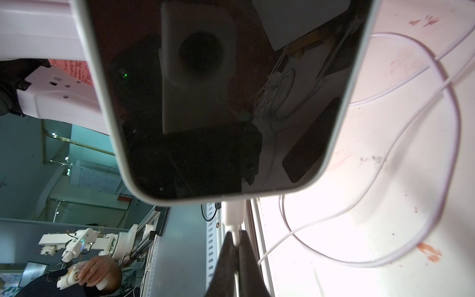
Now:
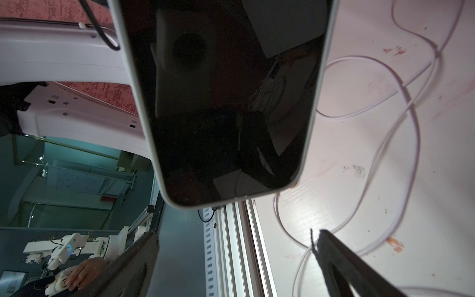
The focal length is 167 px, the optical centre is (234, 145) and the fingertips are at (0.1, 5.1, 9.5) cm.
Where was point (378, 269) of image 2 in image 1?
[406, 284]
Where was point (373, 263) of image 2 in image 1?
[399, 274]
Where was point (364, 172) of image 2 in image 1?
[387, 164]
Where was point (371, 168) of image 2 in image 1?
[394, 159]
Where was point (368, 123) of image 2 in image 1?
[391, 107]
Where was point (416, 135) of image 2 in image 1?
[456, 118]
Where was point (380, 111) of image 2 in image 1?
[406, 91]
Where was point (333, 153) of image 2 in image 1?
[348, 143]
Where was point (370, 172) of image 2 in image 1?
[393, 163]
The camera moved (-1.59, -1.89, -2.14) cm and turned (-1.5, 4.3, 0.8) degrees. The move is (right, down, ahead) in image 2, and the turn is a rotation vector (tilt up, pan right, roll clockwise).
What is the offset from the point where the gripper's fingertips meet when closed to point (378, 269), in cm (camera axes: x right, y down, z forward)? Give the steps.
In image 1: (406, 284)
Lens distortion: small
Without the rotation = (406, 284) rotated by (1.5, -4.3, -0.8) degrees = (381, 266)
Disparity in x = 381 − 378 = 3 px, too small to triangulate
Depth by eye ≈ 16.4 cm
Right of the camera ≈ 14.2 cm
Down from the camera ≈ 11.4 cm
From the fingertips = (right, down, depth) − fingertips = (14.2, 11.4, 16.4) − (0.1, 5.1, 9.5) = (14.1, 6.3, 6.9) cm
If I closed now, would that point be between the fingertips? no
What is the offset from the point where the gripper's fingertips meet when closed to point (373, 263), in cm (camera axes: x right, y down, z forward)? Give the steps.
In image 1: (399, 274)
Lens distortion: small
Without the rotation = (399, 274) rotated by (1.5, -4.3, -0.8) degrees = (375, 257)
Disparity in y = 257 − 263 = -6 px, too small to triangulate
Depth by eye ≈ 16.7 cm
Right of the camera ≈ 13.9 cm
Down from the camera ≈ 11.0 cm
From the fingertips = (right, down, depth) − fingertips = (13.9, 11.0, 16.7) − (0.1, 5.1, 9.5) = (13.8, 5.9, 7.2) cm
If I closed now, would that point be between the fingertips? no
